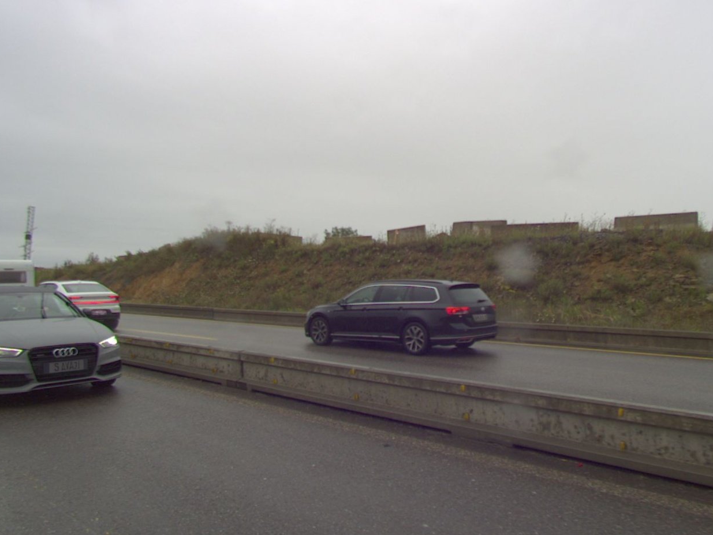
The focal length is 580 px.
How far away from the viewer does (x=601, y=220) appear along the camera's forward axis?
73.9 feet

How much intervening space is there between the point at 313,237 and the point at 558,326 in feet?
99.2

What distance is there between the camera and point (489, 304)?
33.0ft

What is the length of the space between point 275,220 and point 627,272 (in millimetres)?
22450

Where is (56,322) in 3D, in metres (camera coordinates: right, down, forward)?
(-4.27, 0.76, 8.60)

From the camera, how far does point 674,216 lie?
22573mm

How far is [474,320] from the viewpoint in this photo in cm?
1001

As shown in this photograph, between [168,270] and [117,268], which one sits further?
[117,268]

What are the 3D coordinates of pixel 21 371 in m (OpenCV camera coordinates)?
(-4.35, 1.32, 7.89)

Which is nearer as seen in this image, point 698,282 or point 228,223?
point 698,282

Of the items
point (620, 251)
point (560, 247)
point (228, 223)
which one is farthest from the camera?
point (228, 223)

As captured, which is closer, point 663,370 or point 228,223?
point 663,370

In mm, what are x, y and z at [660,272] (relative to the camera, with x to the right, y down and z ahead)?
(9973, 156, 18185)

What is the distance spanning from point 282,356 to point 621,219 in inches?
743

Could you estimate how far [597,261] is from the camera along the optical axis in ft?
64.6

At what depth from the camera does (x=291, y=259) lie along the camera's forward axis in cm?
3122

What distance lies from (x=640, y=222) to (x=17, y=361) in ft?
75.4

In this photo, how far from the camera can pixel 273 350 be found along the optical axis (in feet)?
40.2

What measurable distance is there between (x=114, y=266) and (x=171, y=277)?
2070 centimetres

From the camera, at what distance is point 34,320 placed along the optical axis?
847 centimetres

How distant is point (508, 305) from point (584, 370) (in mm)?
1605

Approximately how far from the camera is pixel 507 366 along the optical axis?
31.3 feet

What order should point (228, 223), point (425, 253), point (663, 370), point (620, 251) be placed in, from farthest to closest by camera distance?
point (228, 223) > point (425, 253) > point (620, 251) > point (663, 370)
